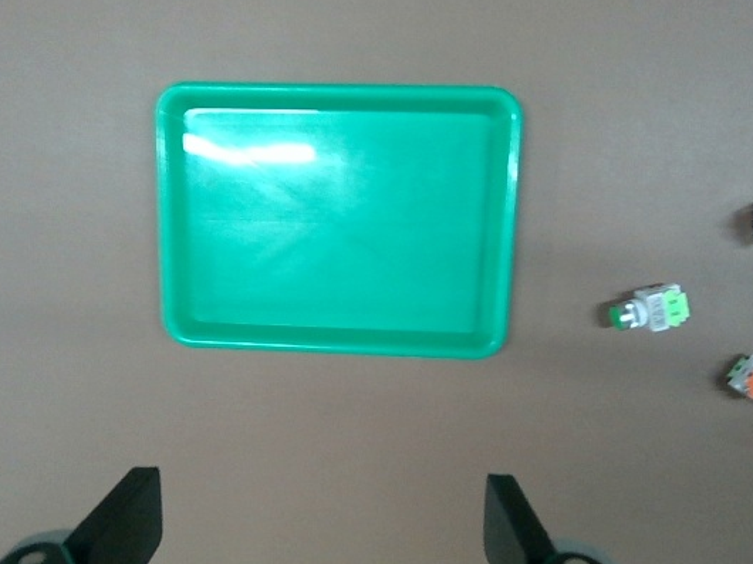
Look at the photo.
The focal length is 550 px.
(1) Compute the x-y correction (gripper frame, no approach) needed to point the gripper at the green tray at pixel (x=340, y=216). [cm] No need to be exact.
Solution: Left 1 cm, up 11 cm
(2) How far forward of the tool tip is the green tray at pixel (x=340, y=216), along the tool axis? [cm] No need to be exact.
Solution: About 39 cm
